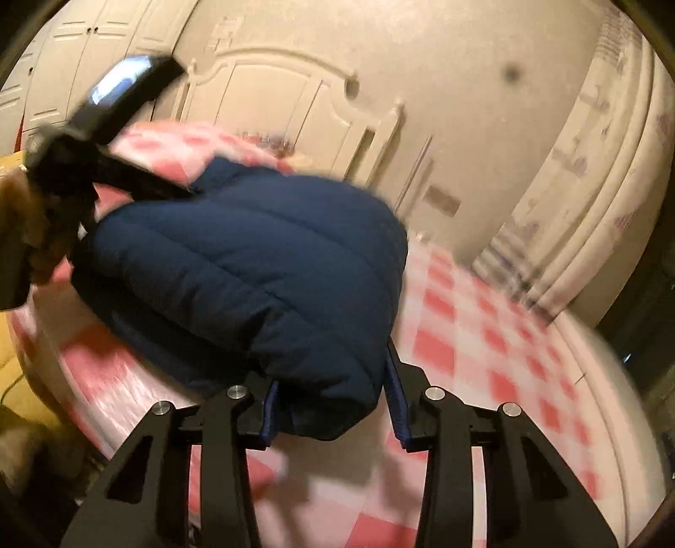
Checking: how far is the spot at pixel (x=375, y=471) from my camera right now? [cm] 14.4 cm
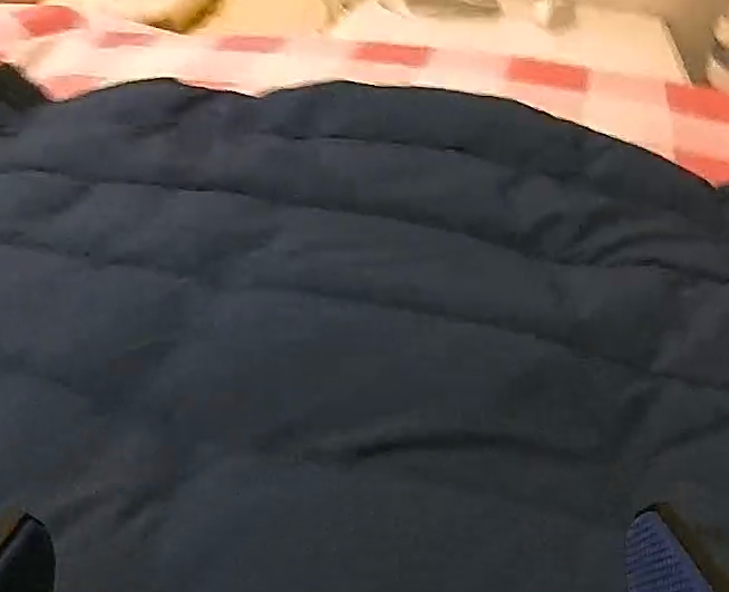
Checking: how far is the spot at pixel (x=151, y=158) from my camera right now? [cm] 27.2 cm
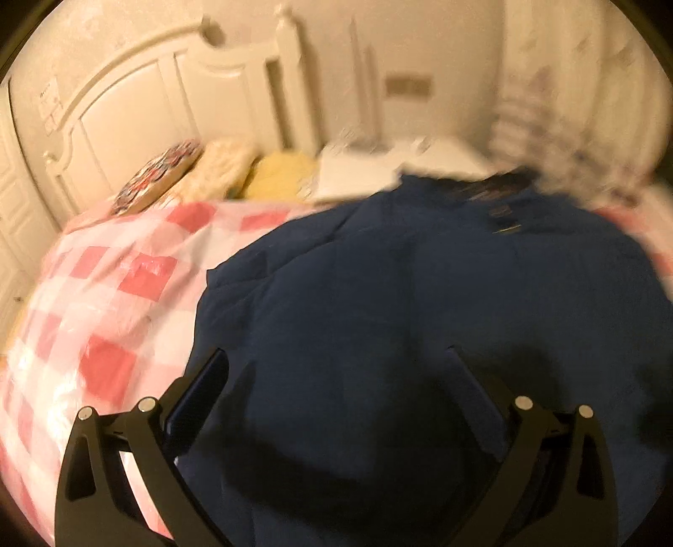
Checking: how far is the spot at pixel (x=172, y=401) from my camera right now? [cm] 6.8 cm
